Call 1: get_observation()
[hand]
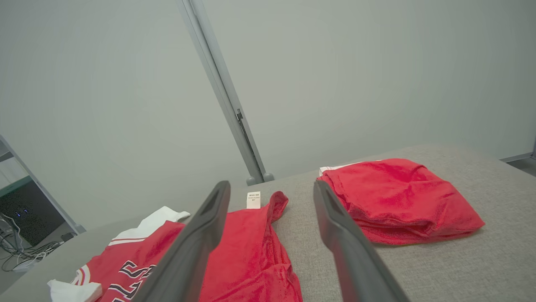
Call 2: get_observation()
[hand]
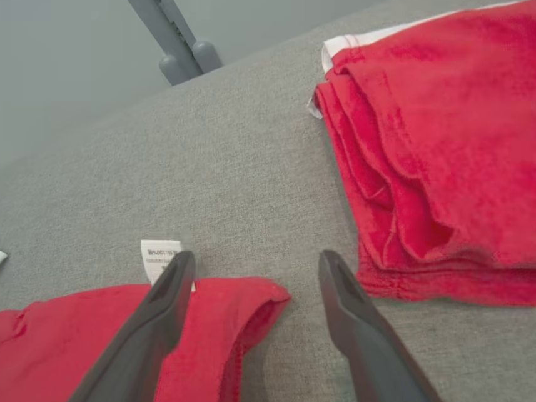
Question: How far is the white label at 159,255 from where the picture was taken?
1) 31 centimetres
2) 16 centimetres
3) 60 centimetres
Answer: 2

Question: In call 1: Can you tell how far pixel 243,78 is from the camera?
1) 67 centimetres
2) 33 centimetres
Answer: 1

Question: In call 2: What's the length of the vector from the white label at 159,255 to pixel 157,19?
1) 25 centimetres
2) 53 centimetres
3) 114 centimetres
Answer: 2

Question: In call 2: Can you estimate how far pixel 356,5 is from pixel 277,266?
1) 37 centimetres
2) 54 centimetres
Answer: 2

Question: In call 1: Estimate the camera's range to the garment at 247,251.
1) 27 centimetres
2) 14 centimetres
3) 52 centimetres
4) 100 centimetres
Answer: 1

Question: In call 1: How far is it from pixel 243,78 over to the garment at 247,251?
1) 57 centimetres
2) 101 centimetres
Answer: 1

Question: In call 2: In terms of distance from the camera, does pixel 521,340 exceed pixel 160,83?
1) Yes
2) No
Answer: 2

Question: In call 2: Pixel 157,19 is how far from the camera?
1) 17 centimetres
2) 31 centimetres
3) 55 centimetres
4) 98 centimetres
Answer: 3

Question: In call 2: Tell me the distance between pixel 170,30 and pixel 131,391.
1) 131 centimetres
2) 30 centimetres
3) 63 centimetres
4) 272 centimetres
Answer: 3

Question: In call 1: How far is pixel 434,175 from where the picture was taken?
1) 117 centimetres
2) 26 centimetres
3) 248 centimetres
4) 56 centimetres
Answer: 2

